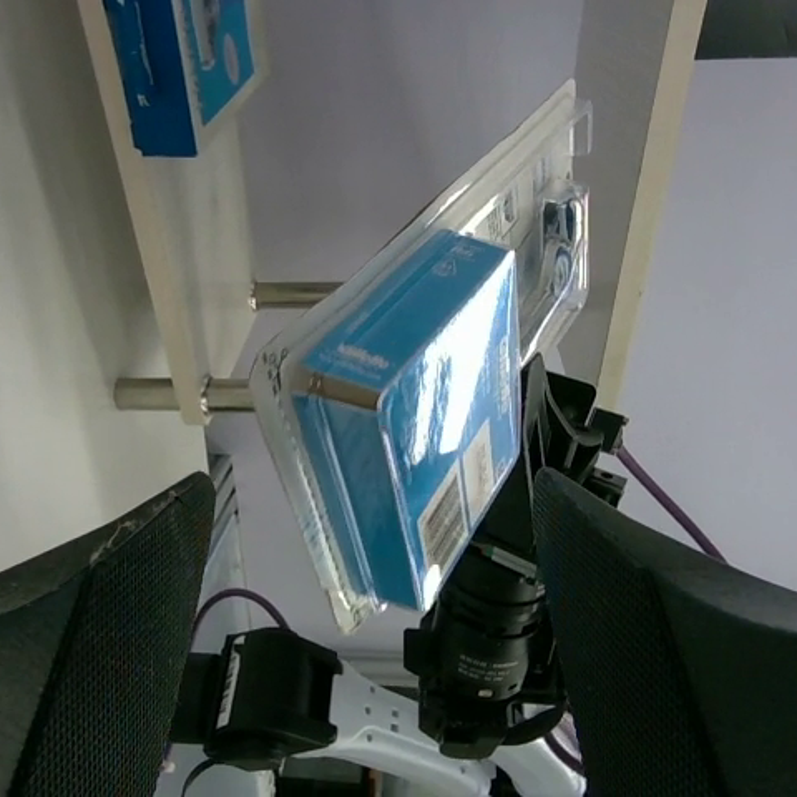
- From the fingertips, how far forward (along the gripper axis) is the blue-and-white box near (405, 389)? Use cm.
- Around 0.9 centimeters
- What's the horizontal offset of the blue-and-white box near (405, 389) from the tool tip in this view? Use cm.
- Right by 0.9 centimeters
